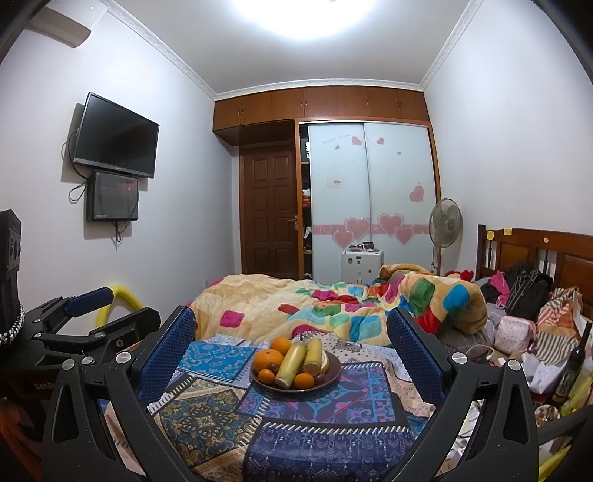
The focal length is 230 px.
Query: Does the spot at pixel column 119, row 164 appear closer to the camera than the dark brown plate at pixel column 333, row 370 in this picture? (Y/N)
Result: N
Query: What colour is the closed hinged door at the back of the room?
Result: The door is dark brown.
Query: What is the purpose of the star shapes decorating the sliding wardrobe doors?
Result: The shapes are hearts, apparently decorative.
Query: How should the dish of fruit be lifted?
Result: Keep it level so nothing rolls off.
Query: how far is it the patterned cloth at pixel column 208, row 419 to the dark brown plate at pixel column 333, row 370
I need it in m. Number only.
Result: 0.3
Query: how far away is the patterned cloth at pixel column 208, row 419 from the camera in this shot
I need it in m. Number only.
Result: 0.3
